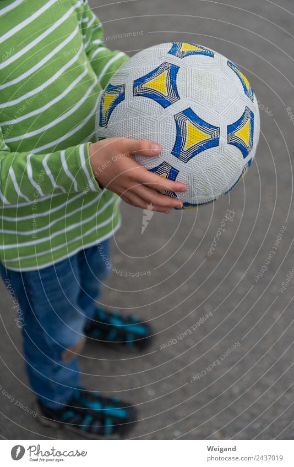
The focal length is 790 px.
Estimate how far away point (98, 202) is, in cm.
121.1
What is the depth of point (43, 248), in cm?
117.5
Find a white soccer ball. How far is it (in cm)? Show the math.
Location: (185, 116)
Opposite edges: (124, 63), (244, 172)
Size in pixels = √((244 - 124)² + (172 - 63)²) = 162 px
Physical size ≈ 21.3 cm
Depth = focal length · physical size / size in pixels = 790 · 21.3 / 162 = 103.9 cm
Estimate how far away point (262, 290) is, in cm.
153.2
